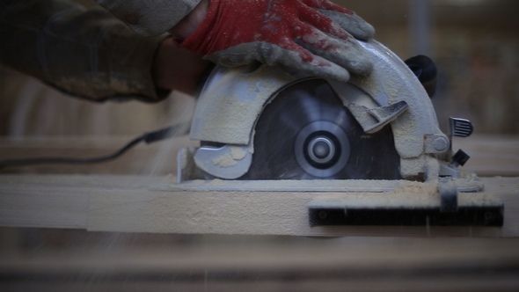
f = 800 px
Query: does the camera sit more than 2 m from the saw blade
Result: no
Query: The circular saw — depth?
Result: 0.773 m
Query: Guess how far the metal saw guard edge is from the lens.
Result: 0.758 m
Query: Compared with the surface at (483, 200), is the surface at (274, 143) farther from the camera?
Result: yes
